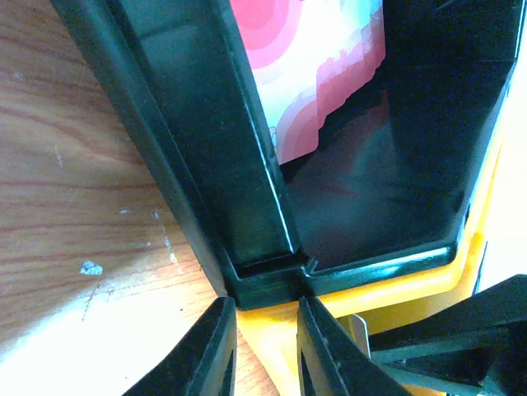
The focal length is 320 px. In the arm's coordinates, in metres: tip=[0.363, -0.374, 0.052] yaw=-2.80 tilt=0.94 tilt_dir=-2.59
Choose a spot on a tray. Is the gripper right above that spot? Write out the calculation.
Tray: at (395, 289)
Going straight down, the gripper lands at: (265, 317)
Gap right in the picture ≈ 0.021 m
Gap up in the picture ≈ 0.009 m
Picture right, in the arm's axes = (cos(yaw), sin(yaw)) = (cos(-2.80), sin(-2.80)) = (-0.942, -0.335)
Picture up, in the arm's axes = (-sin(yaw), cos(yaw)) = (0.335, -0.942)
Move = gap right * picture right + gap up * picture up = 0.021 * (-0.942, -0.335) + 0.009 * (0.335, -0.942) = (-0.017, -0.016) m
New position = tip + move = (0.363, -0.374) + (-0.017, -0.016) = (0.346, -0.390) m
Distance to move = sqrt((-0.017)^2 + (-0.016)^2) = 0.023 m
Lined up (within 0.02 m)? 0.023 >= 0.02, so no
